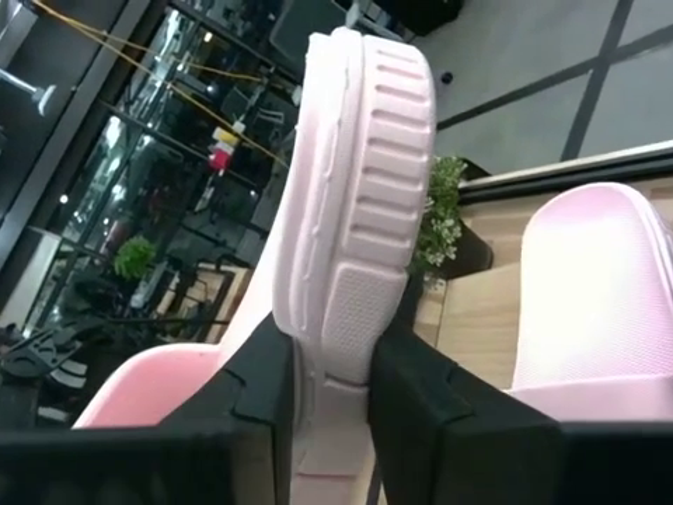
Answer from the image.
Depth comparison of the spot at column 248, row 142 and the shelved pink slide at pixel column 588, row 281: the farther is the spot at column 248, row 142.
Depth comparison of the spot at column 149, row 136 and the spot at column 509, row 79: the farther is the spot at column 149, row 136.
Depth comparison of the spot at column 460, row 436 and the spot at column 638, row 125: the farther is the spot at column 638, row 125.
